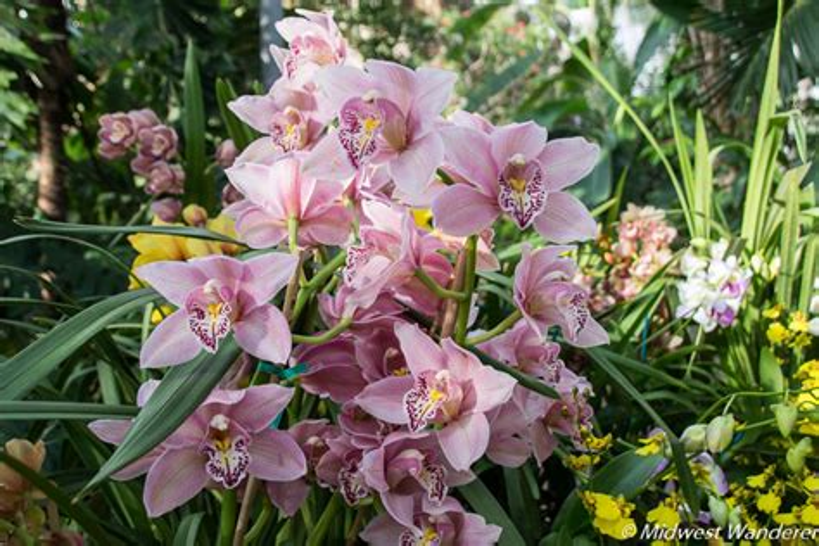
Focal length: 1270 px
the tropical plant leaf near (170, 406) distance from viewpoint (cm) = 65.6
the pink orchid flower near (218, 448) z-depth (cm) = 69.5
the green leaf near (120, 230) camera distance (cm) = 74.4
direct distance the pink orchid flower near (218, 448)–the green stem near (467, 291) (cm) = 16.4
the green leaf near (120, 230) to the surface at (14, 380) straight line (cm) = 11.2
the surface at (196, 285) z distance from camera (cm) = 70.7
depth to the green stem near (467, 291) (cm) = 72.4
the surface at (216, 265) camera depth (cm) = 69.9
